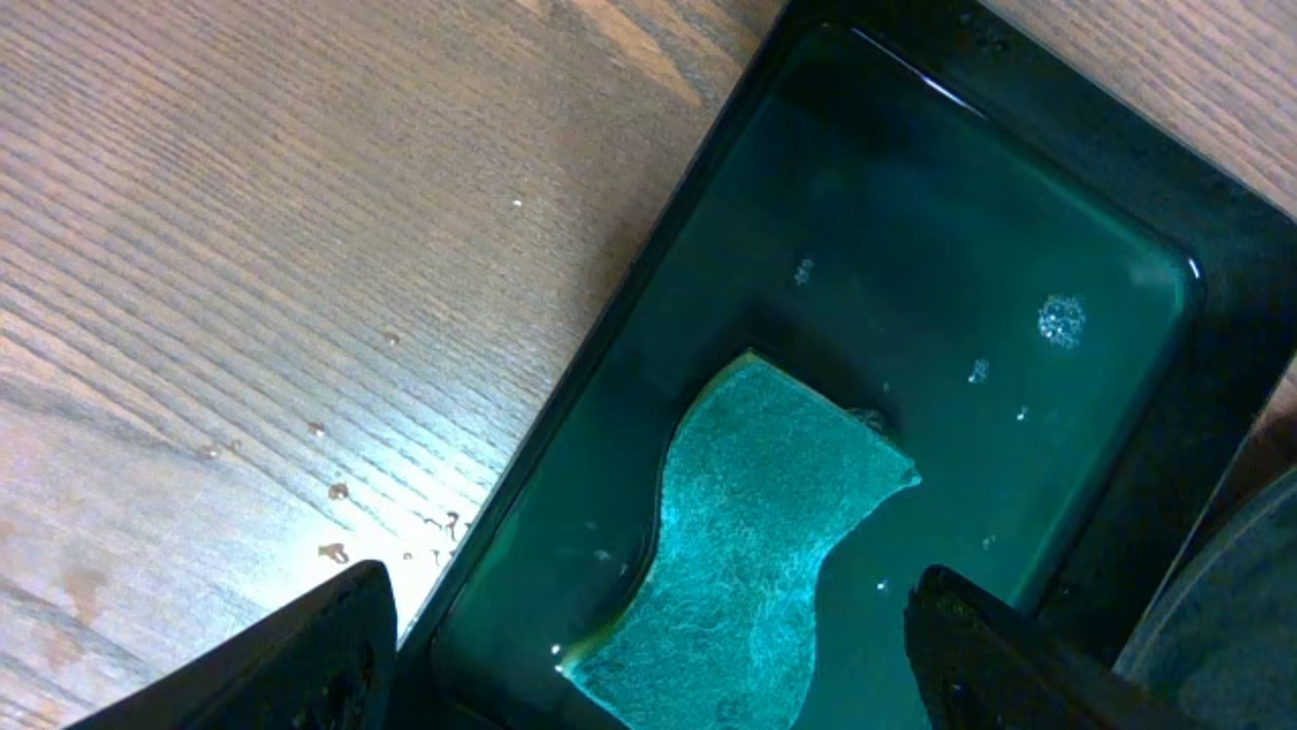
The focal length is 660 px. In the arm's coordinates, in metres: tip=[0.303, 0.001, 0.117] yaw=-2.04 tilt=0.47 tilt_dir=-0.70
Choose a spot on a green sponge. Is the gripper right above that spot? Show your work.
Green sponge: pixel (781, 469)
Spot straight below the gripper: (607, 465)
Error right in the picture ≈ 0.050 m
Error up in the picture ≈ 0.003 m
Picture right, in the arm's axes = (cos(yaw), sin(yaw)) = (cos(-2.04), sin(-2.04)) = (-0.452, -0.892)
Picture up, in the arm's axes = (-sin(yaw), cos(yaw)) = (0.892, -0.452)
Move = error right * picture right + error up * picture up = 0.050 * (-0.452, -0.892) + 0.003 * (0.892, -0.452) = (-0.020, -0.046) m
Target = tip + move = (0.303, 0.001) + (-0.020, -0.046) = (0.283, -0.045) m
Length of the move = sqrt((-0.020)^2 + (-0.046)^2) = 0.050 m
Lined up (within 0.02 m)? 0.050 >= 0.02, so no
